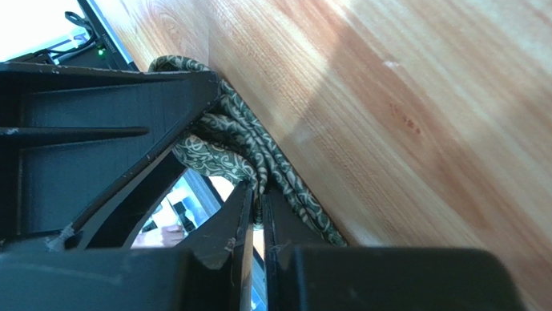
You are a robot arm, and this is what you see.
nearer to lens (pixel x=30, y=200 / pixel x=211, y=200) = pixel x=30, y=200
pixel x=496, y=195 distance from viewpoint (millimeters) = 63
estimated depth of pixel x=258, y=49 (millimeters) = 110
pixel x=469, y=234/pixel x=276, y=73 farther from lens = pixel x=276, y=73
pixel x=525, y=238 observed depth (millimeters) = 62
